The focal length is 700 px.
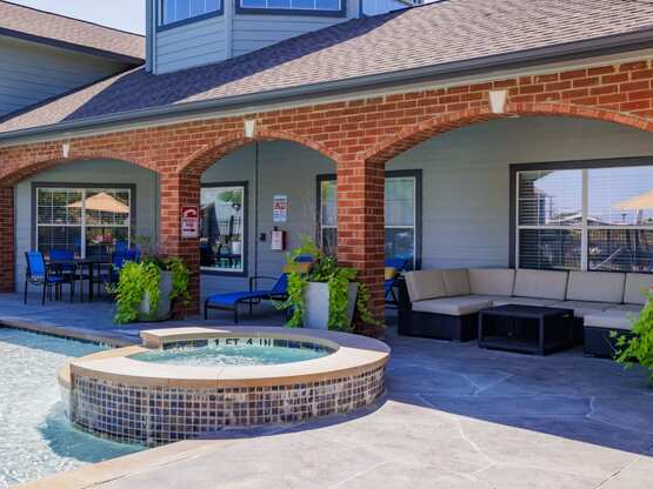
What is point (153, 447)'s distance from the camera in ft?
14.7

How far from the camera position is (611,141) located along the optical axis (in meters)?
8.34

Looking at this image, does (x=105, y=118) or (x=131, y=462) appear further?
(x=105, y=118)

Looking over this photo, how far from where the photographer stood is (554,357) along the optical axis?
23.0 ft

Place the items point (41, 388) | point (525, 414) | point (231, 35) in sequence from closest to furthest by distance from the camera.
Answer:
point (525, 414) < point (41, 388) < point (231, 35)

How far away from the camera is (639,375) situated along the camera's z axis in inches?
241

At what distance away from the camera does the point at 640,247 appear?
27.3ft

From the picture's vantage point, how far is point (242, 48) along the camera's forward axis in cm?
1200

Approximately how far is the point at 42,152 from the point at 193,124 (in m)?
3.66

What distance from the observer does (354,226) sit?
783 cm

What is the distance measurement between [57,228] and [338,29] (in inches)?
255

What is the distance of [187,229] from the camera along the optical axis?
9686 mm

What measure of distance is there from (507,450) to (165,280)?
631 cm

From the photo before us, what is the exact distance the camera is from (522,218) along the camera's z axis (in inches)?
360

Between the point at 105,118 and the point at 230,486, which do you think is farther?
the point at 105,118

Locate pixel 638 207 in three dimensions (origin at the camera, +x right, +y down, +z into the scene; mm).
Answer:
(3688, -439, 8245)

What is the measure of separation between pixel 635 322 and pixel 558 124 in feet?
13.2

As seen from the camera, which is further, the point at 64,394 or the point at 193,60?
the point at 193,60

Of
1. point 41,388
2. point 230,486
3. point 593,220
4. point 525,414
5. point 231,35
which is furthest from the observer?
point 231,35

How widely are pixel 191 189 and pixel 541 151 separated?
473 cm

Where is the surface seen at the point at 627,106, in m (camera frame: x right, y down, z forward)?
(2.55, -1.17, 5.91)

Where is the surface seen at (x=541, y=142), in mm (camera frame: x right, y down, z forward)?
(2747, -1299, 8893)

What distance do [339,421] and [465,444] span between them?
891mm
